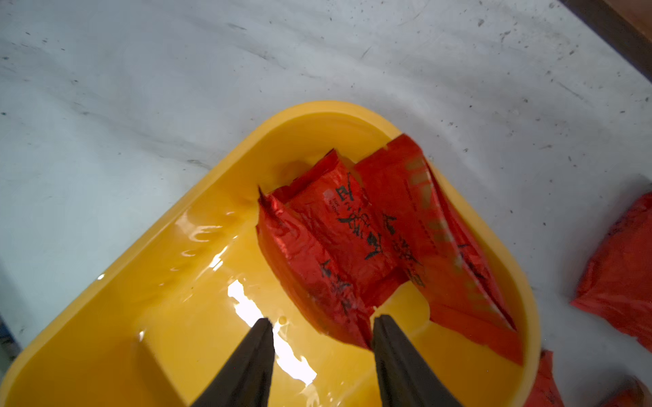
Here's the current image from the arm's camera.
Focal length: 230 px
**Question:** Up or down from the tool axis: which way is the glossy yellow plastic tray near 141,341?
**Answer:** Down.

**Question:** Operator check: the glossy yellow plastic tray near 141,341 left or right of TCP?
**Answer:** Left.

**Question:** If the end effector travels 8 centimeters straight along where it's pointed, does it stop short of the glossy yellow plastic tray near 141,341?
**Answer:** no

